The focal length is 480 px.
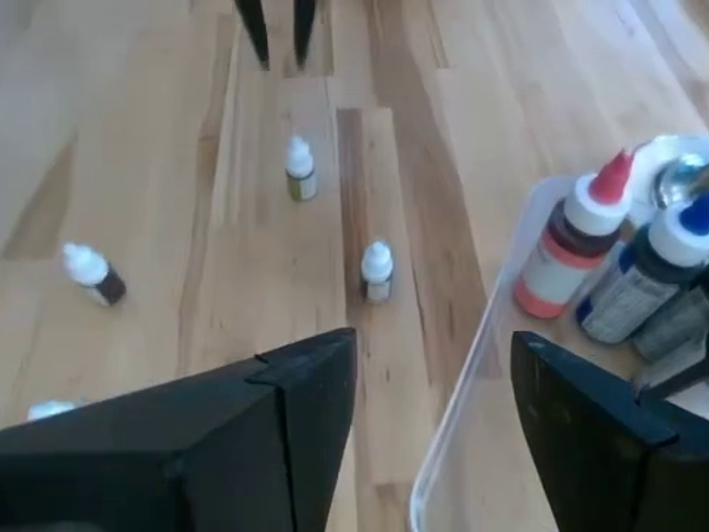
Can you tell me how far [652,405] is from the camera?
0.066 metres

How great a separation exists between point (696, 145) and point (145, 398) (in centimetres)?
37.6

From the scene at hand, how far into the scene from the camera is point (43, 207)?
1.084 feet

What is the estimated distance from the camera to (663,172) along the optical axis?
29.5 cm

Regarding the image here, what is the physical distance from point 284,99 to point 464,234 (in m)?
0.185

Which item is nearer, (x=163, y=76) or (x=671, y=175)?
(x=671, y=175)

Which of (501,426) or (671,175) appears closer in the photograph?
(501,426)

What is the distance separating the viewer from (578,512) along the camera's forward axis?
7.3 centimetres

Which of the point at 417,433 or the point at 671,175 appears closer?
the point at 417,433

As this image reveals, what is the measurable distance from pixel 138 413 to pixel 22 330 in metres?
0.280

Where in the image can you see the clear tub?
(467, 399)

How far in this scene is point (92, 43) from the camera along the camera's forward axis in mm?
424

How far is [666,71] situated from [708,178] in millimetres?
202

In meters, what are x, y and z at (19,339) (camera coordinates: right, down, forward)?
(-0.186, 0.041, 0.281)

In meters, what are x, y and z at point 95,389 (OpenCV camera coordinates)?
(-0.137, 0.066, 0.265)

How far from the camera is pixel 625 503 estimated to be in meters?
0.060

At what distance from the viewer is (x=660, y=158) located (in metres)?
0.304

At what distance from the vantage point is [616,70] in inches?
16.13
